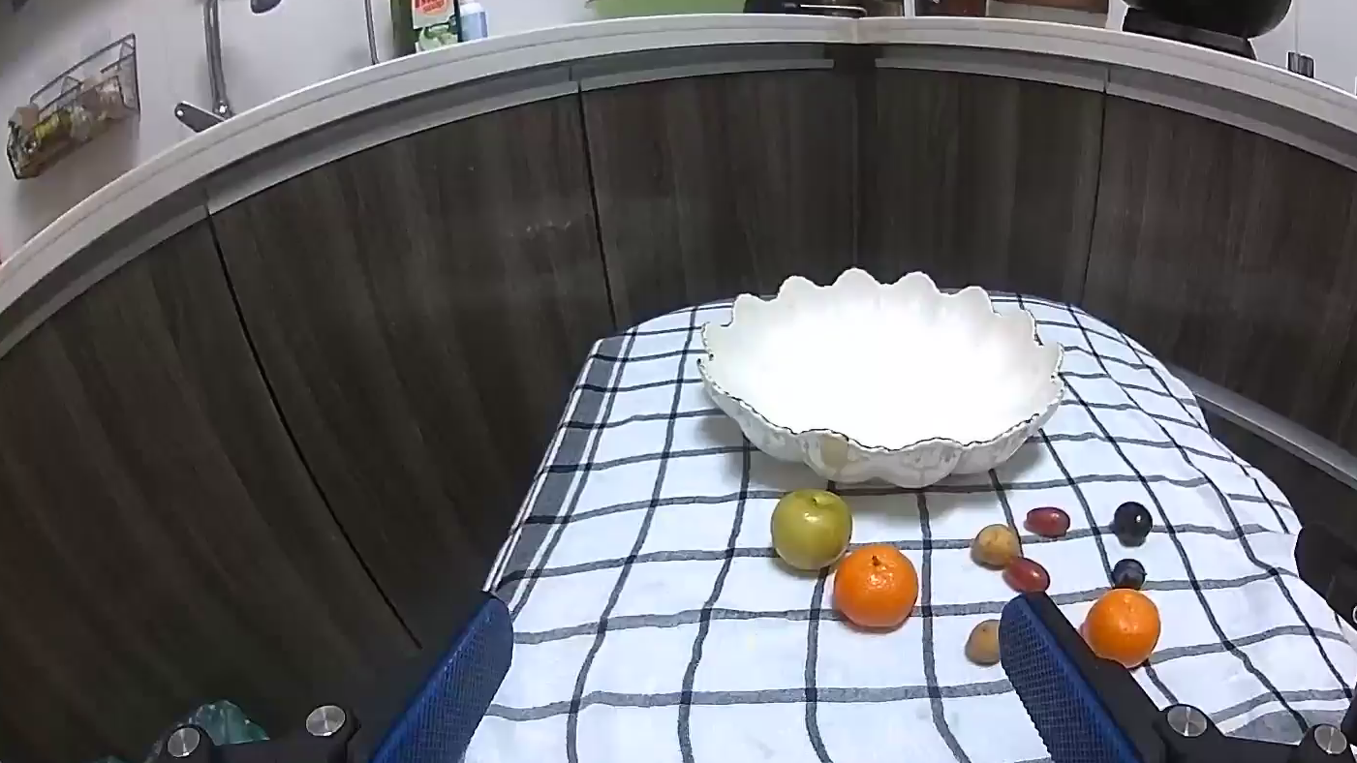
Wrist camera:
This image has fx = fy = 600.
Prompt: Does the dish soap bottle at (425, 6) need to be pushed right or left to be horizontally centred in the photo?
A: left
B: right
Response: B

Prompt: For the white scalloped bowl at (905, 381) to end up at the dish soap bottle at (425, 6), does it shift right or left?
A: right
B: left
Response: B

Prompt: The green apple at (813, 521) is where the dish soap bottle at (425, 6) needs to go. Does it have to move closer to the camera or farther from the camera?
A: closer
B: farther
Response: A

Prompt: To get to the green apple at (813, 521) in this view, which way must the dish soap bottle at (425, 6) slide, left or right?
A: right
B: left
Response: A

